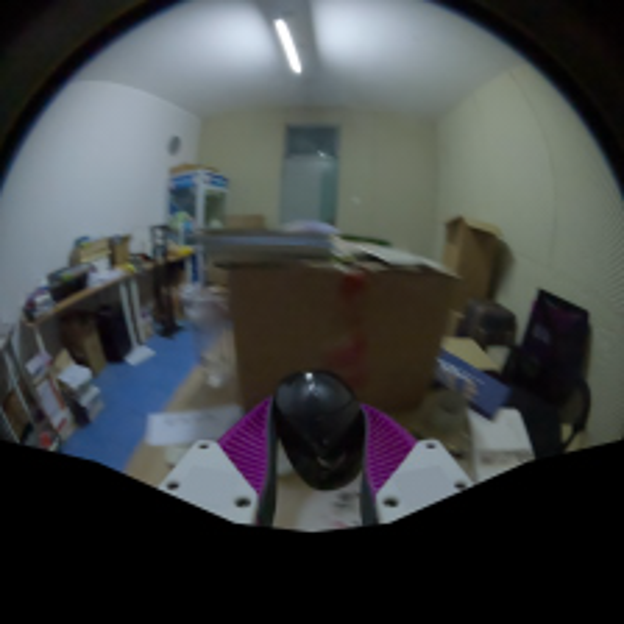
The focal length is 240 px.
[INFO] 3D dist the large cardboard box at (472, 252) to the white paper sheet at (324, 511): 84.1 inches
